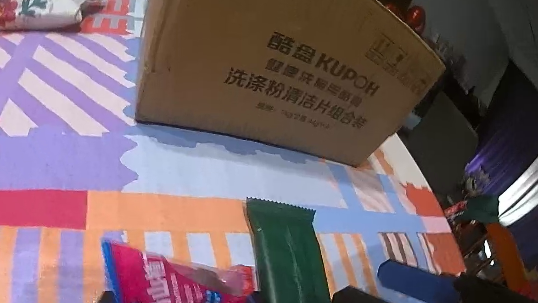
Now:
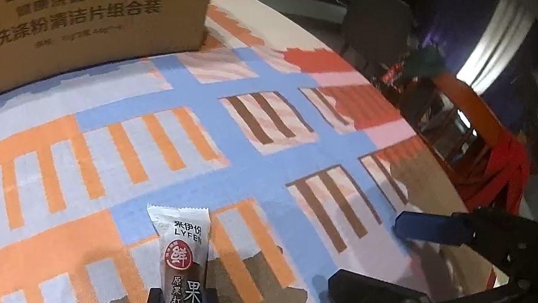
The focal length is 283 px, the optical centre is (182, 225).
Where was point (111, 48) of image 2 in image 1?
[308, 140]
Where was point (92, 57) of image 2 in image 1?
[289, 140]
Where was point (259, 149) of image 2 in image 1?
hidden
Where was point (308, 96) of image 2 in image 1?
[420, 241]
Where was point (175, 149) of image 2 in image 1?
[355, 277]
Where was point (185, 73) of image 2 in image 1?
[353, 193]
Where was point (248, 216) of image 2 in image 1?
out of view
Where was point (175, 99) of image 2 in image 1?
[351, 222]
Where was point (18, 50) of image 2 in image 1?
[240, 99]
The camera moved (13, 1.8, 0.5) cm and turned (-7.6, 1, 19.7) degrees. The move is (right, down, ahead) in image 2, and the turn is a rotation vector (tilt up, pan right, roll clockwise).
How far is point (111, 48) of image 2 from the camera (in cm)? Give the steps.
Match in image 1: (308, 140)
Lens distortion: too large to triangulate
Depth by eye ≈ 20.2 cm
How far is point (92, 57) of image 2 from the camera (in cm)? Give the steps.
Match in image 1: (289, 140)
Lens distortion: too large to triangulate
Depth by eye ≈ 20.3 cm
